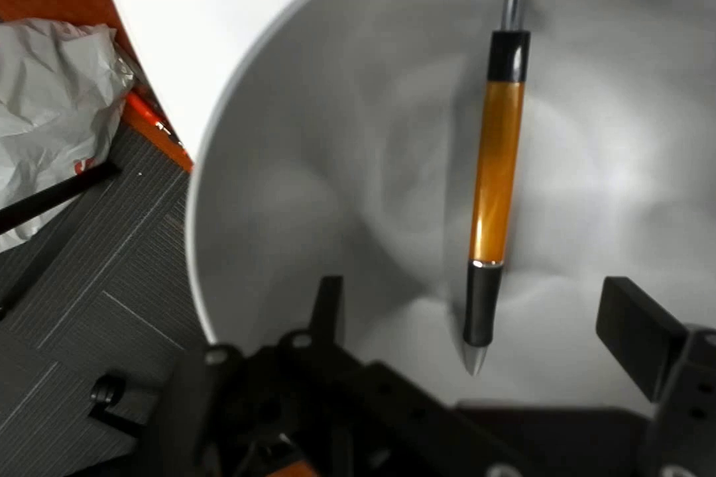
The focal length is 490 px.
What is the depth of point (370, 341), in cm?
17.5
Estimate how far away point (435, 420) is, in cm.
8.2
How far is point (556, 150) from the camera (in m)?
0.17
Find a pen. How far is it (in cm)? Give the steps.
Pixel: (497, 166)
Edges: (475, 185), (512, 189)
Span in pixels = √((512 - 475)² + (189 - 185)²) = 37 px
True span ≈ 1.2 cm
Depth = focal length × true span / span in pixels = 490 × 1.2 / 37 = 15.9 cm
